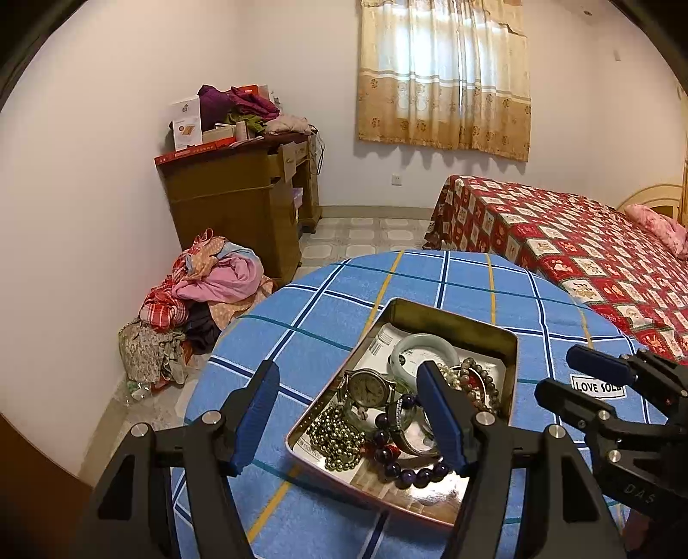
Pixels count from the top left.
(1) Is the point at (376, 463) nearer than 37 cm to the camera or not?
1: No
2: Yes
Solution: 2: Yes
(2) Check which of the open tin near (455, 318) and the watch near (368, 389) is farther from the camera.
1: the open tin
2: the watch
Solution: 1: the open tin
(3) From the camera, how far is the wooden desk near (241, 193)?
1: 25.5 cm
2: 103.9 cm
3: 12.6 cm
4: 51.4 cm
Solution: 2: 103.9 cm
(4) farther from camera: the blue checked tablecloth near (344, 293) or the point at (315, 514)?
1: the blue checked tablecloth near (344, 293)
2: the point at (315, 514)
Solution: 1: the blue checked tablecloth near (344, 293)
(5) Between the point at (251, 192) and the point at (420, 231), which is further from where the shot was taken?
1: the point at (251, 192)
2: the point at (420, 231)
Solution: 2: the point at (420, 231)
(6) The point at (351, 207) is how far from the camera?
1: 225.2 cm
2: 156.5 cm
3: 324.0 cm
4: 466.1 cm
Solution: 1: 225.2 cm
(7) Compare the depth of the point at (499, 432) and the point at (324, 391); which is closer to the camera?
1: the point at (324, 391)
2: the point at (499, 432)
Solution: 2: the point at (499, 432)
